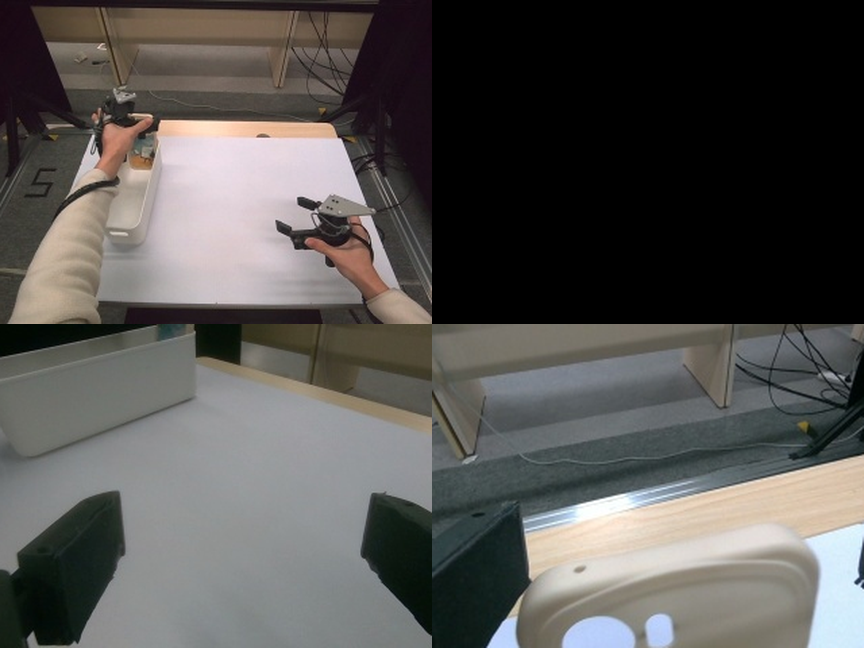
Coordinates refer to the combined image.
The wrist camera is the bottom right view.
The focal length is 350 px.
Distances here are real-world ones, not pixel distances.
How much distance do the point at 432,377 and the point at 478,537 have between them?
1.473m

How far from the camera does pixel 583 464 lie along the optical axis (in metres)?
1.470

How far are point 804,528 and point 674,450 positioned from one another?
119.7 centimetres

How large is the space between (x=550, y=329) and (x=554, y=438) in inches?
19.21

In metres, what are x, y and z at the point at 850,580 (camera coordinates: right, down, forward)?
(0.157, 0.073, 0.259)

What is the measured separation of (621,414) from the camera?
5.737 ft

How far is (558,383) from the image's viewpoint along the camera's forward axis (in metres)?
2.027

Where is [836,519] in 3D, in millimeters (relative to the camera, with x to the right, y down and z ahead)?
(185, 34, 328)

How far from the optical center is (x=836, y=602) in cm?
24.7

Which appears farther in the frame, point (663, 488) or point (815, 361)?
point (815, 361)

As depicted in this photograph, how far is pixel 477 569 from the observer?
0.071 meters

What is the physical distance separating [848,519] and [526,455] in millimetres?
1421

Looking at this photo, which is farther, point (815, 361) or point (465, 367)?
point (815, 361)

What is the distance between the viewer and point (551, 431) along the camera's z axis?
166.5 cm

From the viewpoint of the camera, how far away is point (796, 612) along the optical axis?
0.311 ft

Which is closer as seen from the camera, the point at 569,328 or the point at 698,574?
the point at 698,574

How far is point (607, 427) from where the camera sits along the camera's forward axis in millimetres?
1661
